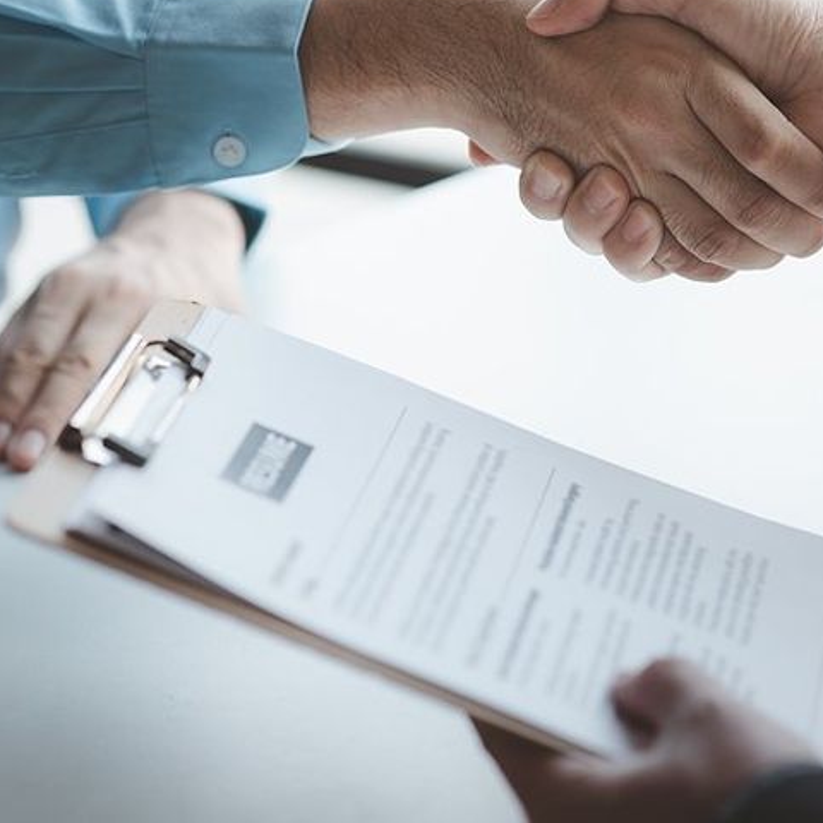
The real-world distance between the metal clipboard clip at 134,402 and the document at 571,571 is approximately 14.7 cm.
The document has a depth from the camera of 72.7 cm.
From where the picture was taken, the wooden clipboard at 78,472 is about 71.4 cm away.
Measured from the camera, the metal clipboard clip at 134,402 is 74.1 cm away.
In terms of distance to the camera, between the surface at 239,563 and the surface at 30,54 the larger belongs to the surface at 30,54.
The estimated depth of the surface at 727,211 from the camera is 95.2 cm.
From the viewpoint of this photo, the surface at 679,112 is 95.1 cm away.
